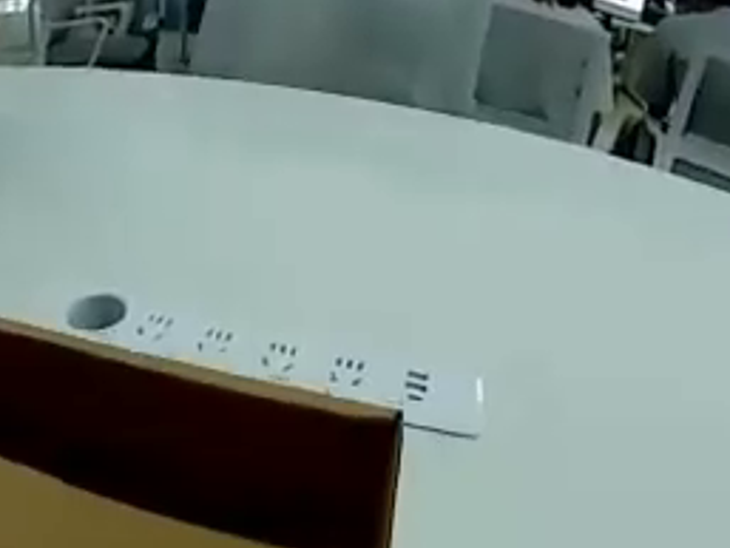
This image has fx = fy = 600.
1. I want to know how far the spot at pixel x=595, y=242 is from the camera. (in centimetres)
56.8 cm
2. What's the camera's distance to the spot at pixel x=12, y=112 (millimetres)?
706 mm
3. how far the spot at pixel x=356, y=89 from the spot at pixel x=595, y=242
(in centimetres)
49.1 cm
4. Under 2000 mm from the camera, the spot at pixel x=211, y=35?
yes
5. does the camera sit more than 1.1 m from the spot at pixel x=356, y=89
no
